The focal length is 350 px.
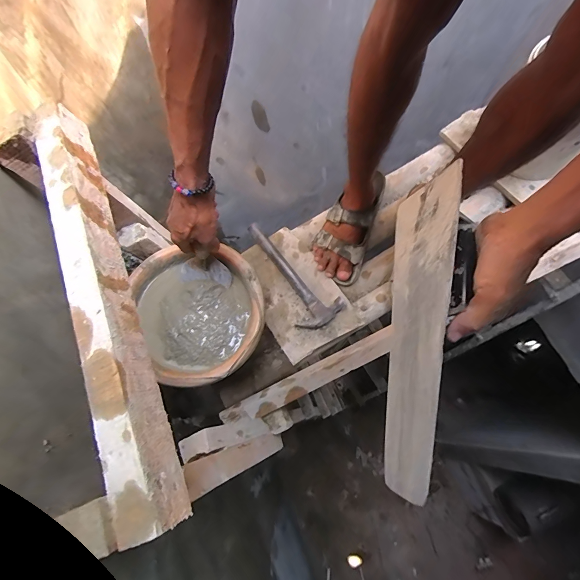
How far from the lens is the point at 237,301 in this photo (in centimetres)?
62.8

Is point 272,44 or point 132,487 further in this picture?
point 272,44

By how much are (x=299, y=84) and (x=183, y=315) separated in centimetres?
66.9

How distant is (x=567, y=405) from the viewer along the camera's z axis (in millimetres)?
1673

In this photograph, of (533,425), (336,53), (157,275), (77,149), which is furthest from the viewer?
(533,425)

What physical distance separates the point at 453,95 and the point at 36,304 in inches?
53.01

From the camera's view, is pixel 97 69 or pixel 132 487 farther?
pixel 97 69

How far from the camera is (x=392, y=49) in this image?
1.365ft

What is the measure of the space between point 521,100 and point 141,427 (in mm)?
565

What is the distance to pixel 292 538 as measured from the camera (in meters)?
2.00

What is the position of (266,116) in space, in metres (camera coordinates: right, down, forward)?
(-0.063, -0.467, 0.928)

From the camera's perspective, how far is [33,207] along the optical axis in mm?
471

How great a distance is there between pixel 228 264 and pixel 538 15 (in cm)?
119.7

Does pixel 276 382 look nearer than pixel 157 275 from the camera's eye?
No

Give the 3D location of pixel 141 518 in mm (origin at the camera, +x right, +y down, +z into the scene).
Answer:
(-114, 175, 265)

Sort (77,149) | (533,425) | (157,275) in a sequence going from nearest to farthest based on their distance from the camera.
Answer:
(77,149), (157,275), (533,425)

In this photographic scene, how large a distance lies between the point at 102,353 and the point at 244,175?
0.88 meters

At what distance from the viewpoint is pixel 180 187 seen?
0.44m

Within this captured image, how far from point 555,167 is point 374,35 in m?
0.53

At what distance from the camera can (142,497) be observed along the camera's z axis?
0.27 meters

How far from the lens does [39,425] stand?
0.32 m

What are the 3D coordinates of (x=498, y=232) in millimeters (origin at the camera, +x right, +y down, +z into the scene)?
(181, -50, 301)

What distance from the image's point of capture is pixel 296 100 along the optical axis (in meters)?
0.93
